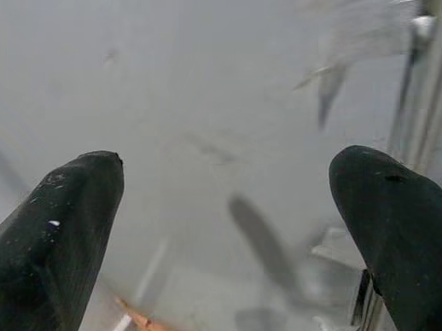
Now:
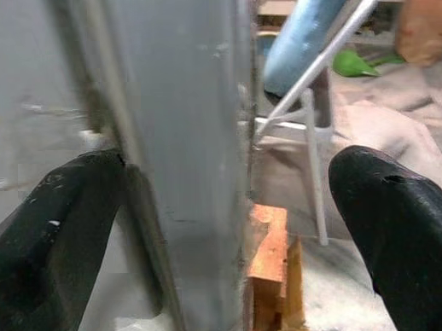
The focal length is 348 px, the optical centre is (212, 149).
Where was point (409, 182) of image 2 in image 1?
on the gripper
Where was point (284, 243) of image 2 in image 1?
hidden
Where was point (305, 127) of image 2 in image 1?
out of view
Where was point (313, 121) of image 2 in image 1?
out of view
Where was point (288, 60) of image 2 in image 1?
out of view
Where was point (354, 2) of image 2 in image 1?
out of view
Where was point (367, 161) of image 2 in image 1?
on the gripper
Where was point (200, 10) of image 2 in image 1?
out of view
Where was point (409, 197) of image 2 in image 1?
on the gripper
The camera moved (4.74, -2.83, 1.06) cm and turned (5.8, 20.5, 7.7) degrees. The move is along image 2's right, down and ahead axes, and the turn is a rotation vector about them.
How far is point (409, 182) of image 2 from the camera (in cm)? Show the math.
In image 1: it moves with the camera, so can't triangulate
Depth ≈ 7.2 cm
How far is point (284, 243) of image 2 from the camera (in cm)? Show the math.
In image 1: hidden, so can't triangulate
Depth ≈ 79.9 cm
